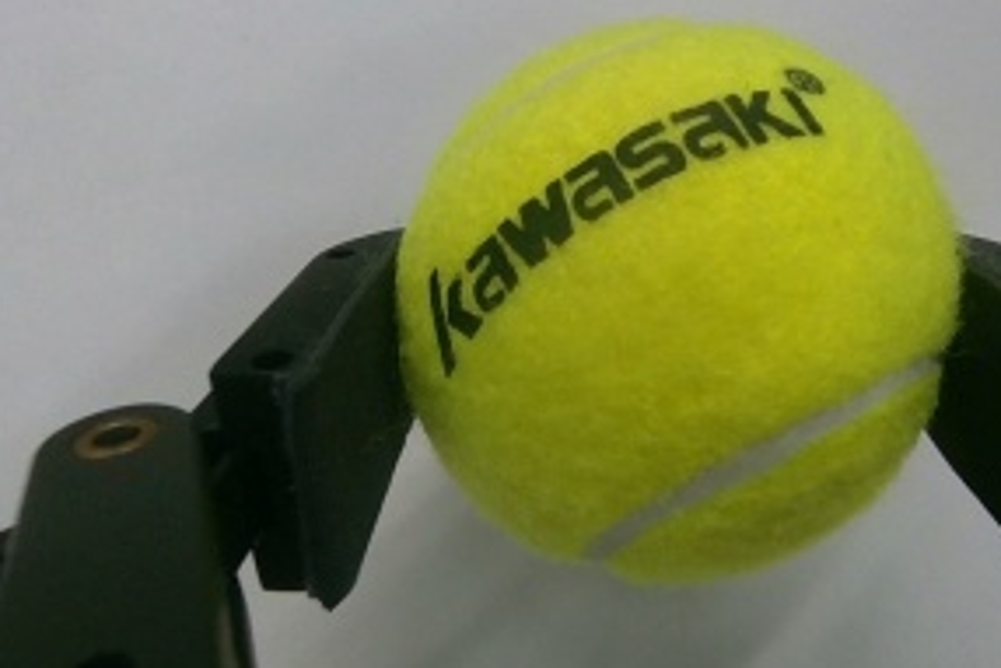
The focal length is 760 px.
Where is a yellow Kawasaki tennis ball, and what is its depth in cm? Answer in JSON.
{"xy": [680, 260], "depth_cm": 5.9}
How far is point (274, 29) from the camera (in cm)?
17.9
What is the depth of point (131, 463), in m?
0.07
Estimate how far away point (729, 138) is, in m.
0.06
